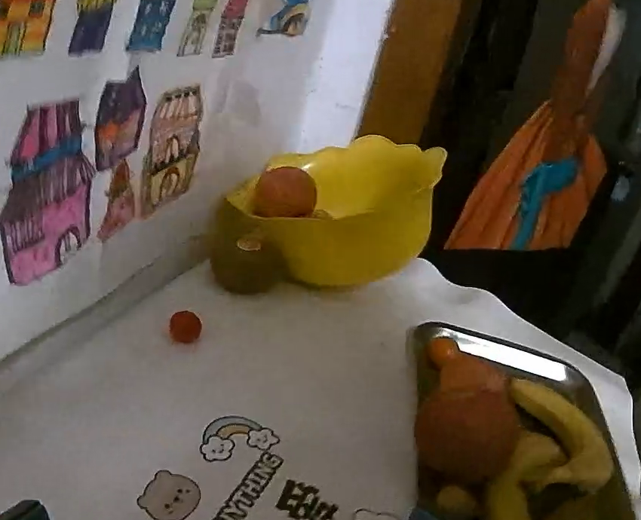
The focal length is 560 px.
shallower of the point at <473, 301> and the point at <100, 328> = point at <100, 328>
the point at <10, 154> distance to camera (centimetres) = 26.6
spatial distance the point at <277, 224> to the point at <100, 328> (centimetres) = 18.2
the point at <280, 324> z-depth (centimetres) = 49.7
less depth (the point at <277, 224> vs the point at <528, 79>) = point at <277, 224>
the point at <222, 138> camera depth (centimetres) = 51.0
